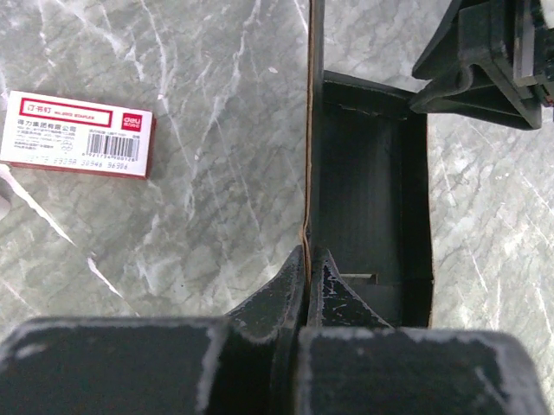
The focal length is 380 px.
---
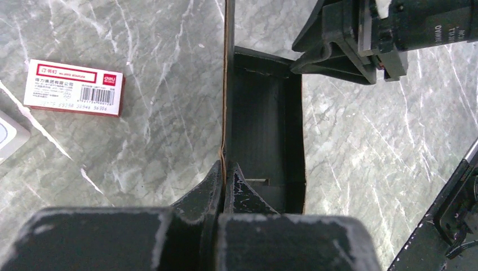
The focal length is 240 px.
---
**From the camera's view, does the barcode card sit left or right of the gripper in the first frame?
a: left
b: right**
a

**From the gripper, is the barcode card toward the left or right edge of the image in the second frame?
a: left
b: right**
a

